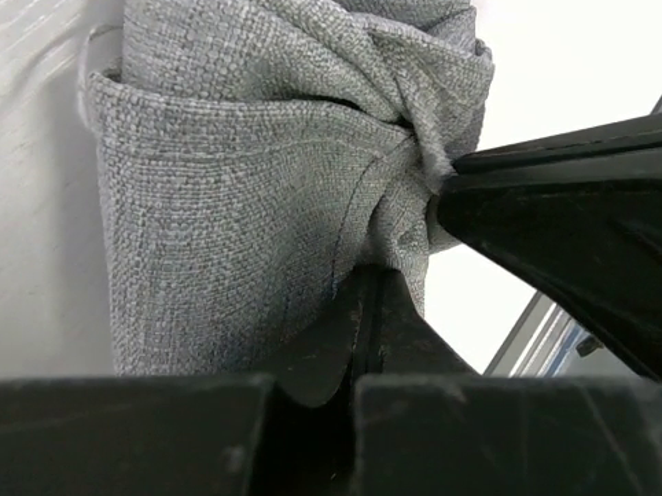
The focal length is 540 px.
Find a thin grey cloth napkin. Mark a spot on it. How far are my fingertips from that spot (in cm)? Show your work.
Where the fingertips would meet: at (378, 276), depth ≈ 14.9 cm
Thin grey cloth napkin: at (287, 110), depth ≈ 8.9 cm
Forward = object depth - fingertip depth = 8.9 - 14.9 = -6.0 cm
Right of the fingertips ≈ -1.3 cm
Down from the fingertips ≈ -3.4 cm
Straight-line distance = √(forward² + right² + down²) = √((-6.0)² + (-1.3)² + (-3.4)²) = 7.0 cm
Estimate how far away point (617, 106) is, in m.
0.279
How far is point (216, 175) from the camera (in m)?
0.085
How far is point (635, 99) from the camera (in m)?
0.300
